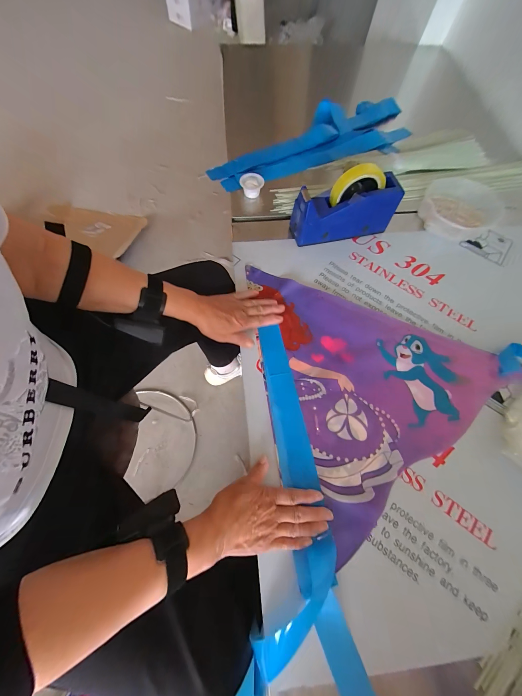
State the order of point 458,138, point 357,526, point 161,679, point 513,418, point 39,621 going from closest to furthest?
point 39,621 < point 161,679 < point 357,526 < point 513,418 < point 458,138

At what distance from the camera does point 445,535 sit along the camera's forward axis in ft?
1.146

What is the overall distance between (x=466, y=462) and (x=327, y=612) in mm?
289

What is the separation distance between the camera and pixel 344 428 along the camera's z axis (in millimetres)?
400

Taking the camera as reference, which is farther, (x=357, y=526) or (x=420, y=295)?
(x=420, y=295)

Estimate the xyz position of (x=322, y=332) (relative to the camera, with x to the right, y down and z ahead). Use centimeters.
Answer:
(11.4, -2.9, 46.1)

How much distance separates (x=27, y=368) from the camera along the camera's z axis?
20.2 cm

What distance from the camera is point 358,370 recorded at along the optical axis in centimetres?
43.2

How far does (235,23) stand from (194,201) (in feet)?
5.181

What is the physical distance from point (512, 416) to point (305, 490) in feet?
1.161

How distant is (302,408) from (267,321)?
0.167 metres

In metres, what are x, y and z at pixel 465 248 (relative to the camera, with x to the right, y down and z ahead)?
(0.444, -0.216, 0.540)

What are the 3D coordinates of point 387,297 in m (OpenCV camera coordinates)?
(0.251, -0.101, 0.492)

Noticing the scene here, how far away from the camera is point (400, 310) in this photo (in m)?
0.483

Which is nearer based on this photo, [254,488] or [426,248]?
[254,488]

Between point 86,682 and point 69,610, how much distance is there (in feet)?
0.448

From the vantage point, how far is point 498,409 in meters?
0.415

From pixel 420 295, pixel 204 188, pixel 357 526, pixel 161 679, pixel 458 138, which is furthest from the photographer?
pixel 204 188

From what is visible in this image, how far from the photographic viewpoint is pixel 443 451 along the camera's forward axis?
389mm

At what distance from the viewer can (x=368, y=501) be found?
359mm

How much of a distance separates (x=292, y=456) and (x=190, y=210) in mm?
1162

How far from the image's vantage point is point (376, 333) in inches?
17.83

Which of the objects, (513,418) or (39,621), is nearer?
(39,621)
